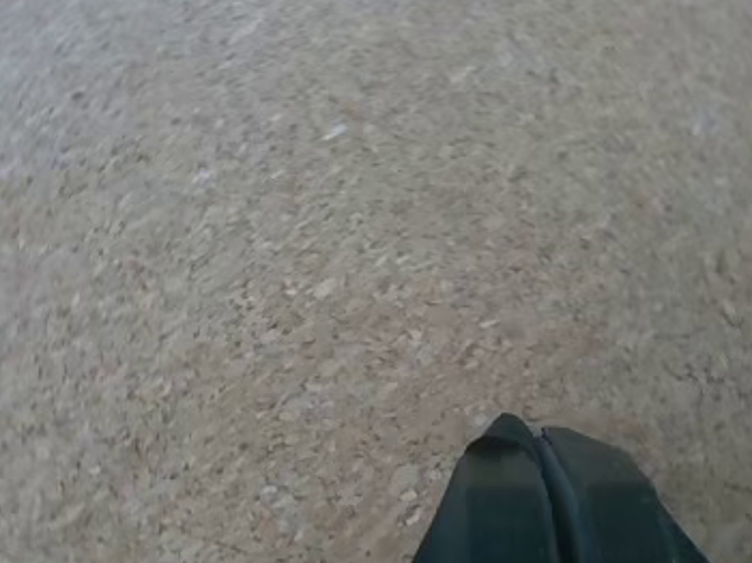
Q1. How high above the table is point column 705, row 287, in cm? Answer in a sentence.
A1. Point column 705, row 287 is 0.0 cm above the table.

